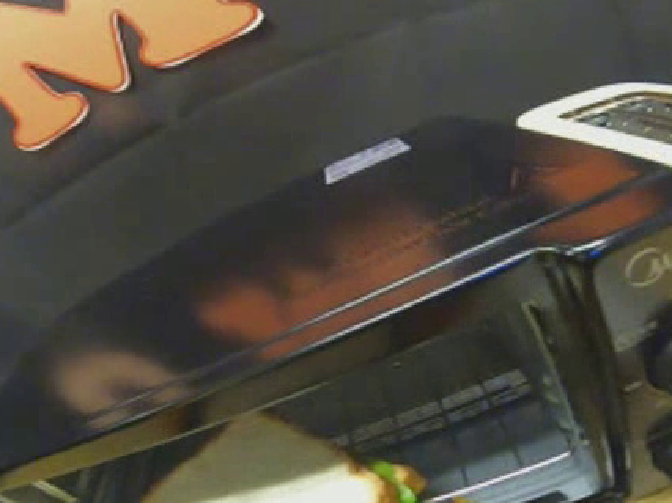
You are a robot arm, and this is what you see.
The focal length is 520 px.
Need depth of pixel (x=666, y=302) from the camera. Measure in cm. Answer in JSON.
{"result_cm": 12.2}

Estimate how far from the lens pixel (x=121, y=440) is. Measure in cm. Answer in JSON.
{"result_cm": 15.3}

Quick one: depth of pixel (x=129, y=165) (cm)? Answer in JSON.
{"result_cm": 56.6}

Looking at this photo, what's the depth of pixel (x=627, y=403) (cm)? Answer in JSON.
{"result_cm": 14.3}

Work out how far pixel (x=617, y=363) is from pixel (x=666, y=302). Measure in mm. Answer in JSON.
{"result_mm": 26}

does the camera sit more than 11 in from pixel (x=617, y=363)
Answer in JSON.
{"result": false}

